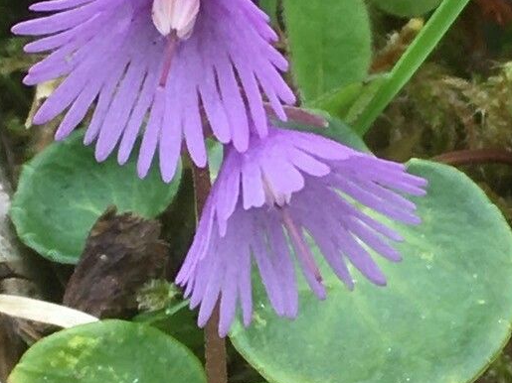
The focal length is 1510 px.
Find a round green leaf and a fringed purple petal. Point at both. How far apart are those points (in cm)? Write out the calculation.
Round green leaf: pixel (401, 316), depth ~ 14.5 cm
Fringed purple petal: pixel (294, 222), depth ~ 12.8 cm
Difference across the image ~ 1.4 cm
Depth difference = 14.5 - 12.8 = 1.7 cm
Distance = sqrt(difference across the image**2 + depth difference**2) = sqrt(1.4**2 + 1.7**2) = 2.2 cm
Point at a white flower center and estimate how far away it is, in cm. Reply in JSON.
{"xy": [176, 11], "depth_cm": 12.1}
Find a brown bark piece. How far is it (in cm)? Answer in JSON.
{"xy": [116, 265], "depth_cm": 15.8}
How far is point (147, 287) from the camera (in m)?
0.159
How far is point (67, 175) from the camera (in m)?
0.166
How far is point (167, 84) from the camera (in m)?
0.123
